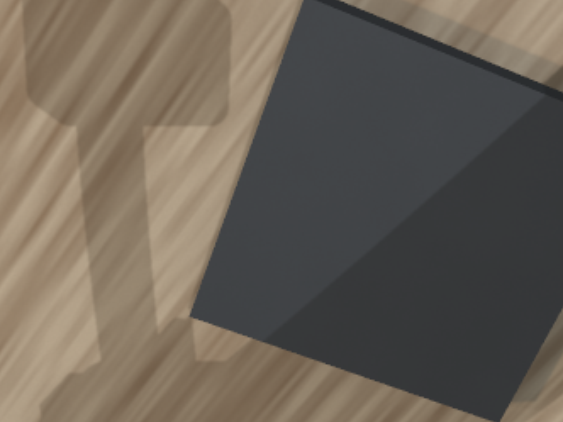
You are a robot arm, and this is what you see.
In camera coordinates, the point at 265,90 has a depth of twenty-four centimetres.
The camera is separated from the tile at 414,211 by twenty-four centimetres.
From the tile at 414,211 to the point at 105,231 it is eight centimetres.
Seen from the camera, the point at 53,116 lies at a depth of twenty-five centimetres.
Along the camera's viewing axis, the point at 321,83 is twenty-three centimetres out.
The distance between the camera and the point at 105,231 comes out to twenty-six centimetres.
